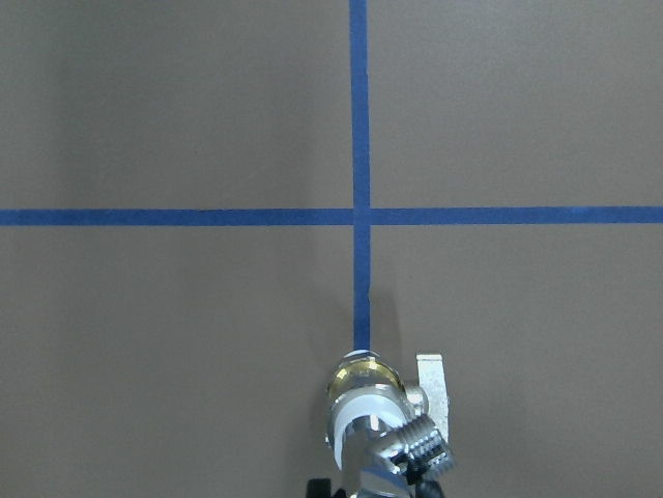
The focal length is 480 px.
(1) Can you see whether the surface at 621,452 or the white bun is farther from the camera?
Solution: This photo doesn't show any white bun.
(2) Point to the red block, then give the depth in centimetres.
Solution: This image doesn't seem to have a red block in it.
